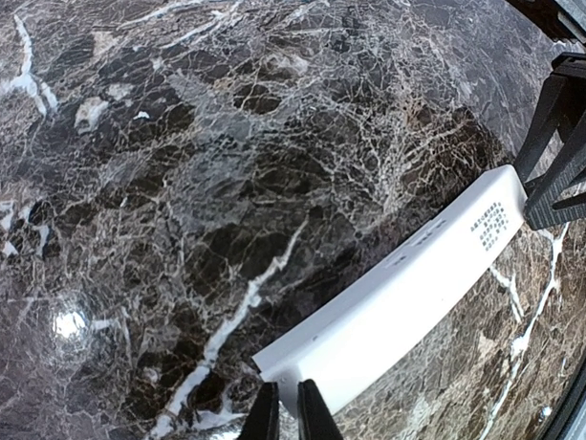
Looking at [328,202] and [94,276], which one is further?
[328,202]

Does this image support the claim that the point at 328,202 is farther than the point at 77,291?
Yes

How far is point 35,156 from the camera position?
0.101m

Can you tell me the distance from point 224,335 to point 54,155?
97mm

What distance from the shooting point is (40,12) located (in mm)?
104

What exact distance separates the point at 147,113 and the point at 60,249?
63 millimetres

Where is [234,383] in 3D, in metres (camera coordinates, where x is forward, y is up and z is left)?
(0.113, -0.062, 0.022)

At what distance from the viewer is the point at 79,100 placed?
108mm

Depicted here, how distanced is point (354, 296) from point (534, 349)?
16.1 cm

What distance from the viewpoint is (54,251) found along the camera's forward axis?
0.327 ft

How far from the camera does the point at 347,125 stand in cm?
14.2

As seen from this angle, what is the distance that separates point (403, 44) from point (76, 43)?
0.557 ft

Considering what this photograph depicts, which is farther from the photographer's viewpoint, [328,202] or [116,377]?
[328,202]

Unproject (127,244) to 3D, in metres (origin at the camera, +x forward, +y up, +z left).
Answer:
(0.109, -0.009, 0.060)

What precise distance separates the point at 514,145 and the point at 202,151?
194 mm

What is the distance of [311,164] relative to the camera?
0.134m

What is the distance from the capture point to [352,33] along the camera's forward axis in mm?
152

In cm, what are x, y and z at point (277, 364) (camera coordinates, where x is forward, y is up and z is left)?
(9.9, -4.7, 0.5)

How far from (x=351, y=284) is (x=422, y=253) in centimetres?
3.2

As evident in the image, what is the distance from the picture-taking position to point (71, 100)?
0.107 m

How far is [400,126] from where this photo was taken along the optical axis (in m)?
0.151
